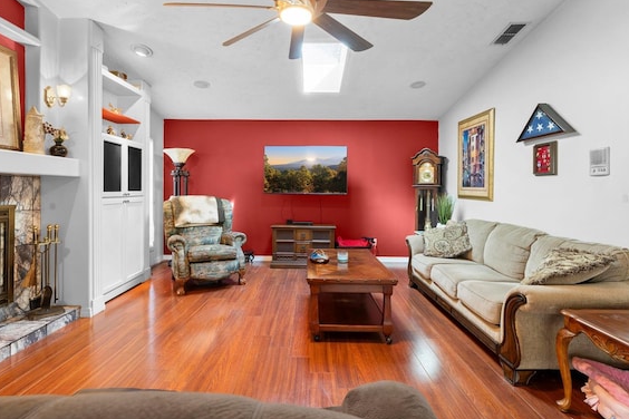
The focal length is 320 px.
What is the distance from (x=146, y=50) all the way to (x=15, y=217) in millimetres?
2193

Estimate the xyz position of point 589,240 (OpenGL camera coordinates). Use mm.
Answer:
(2259, -247, -2699)

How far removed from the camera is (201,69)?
3.97 metres

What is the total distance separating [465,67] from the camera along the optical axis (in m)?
3.96

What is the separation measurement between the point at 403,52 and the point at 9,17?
3800 mm

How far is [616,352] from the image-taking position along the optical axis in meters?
1.62

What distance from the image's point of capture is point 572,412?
192 centimetres

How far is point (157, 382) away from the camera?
6.66 feet

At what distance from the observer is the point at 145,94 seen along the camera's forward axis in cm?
413

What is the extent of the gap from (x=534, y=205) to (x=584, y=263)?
1315 mm

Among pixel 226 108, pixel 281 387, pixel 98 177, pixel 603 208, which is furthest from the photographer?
pixel 226 108

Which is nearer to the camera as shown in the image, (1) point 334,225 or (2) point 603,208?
(2) point 603,208

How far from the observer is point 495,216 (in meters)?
3.97

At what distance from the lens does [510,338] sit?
217 centimetres

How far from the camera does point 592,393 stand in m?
1.98

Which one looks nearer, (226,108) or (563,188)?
(563,188)

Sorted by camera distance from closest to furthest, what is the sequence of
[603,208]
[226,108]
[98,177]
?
1. [603,208]
2. [98,177]
3. [226,108]

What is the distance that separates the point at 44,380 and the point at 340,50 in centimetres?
437

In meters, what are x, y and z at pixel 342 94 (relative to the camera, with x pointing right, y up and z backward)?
(0.41, 1.71, -4.65)

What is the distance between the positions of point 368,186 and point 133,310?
3866 mm

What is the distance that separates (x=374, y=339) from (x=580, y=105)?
266 centimetres

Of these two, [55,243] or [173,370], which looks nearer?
[173,370]

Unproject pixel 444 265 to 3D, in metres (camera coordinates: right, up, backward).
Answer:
(1.34, -0.58, -3.37)
